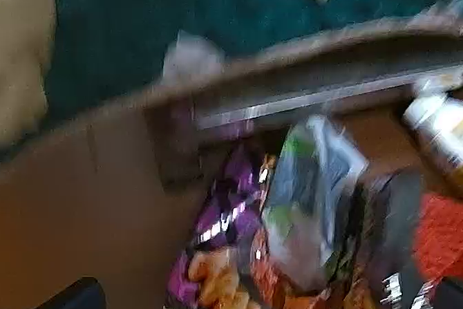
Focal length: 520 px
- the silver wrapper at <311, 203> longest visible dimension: 4.2 inches.
